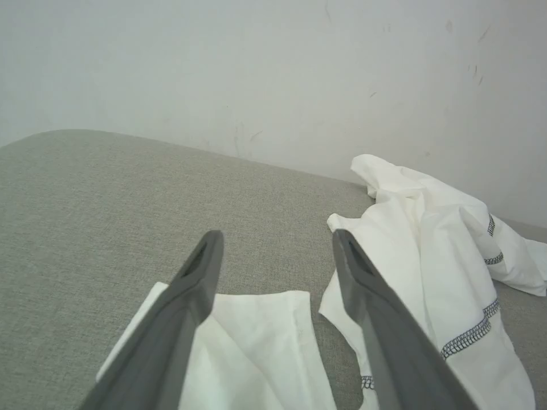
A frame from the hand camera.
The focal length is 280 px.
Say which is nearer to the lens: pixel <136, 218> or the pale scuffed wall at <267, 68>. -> Pixel <136, 218>.
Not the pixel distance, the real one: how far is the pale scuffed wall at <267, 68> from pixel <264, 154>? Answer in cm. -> Approximately 16.7 cm.
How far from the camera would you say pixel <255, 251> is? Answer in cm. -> Approximately 25.3 cm.
